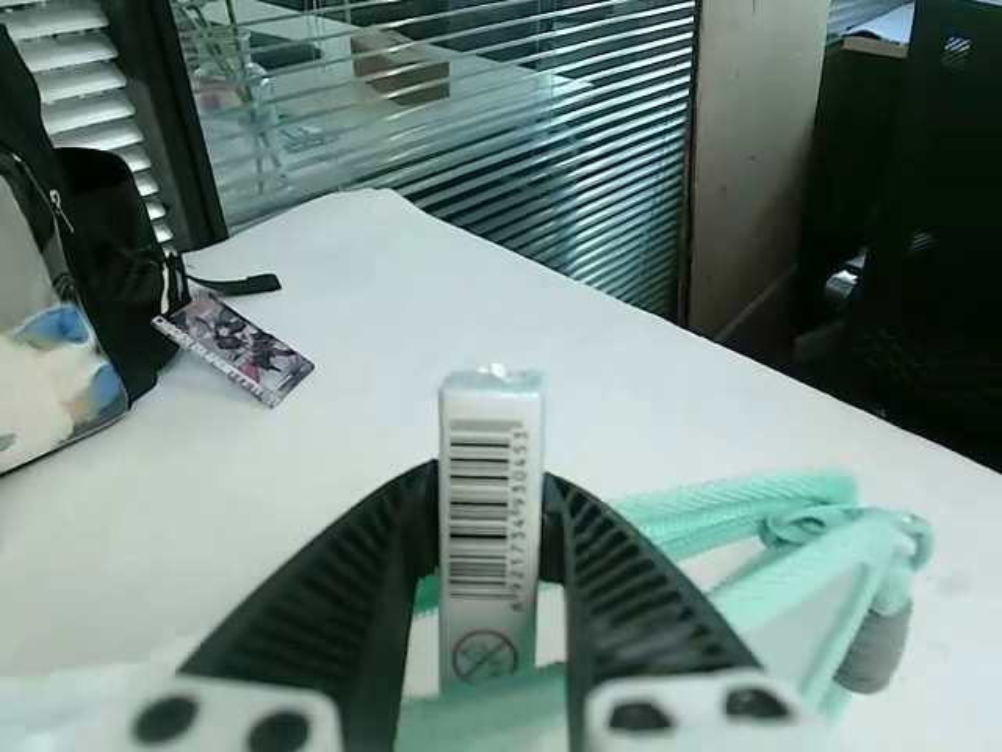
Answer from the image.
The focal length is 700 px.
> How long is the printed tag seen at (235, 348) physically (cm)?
9.4 centimetres
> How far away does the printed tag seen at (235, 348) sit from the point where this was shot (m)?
0.472 metres
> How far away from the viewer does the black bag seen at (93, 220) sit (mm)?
415 millimetres
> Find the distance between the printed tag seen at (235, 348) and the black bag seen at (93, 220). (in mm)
111 millimetres
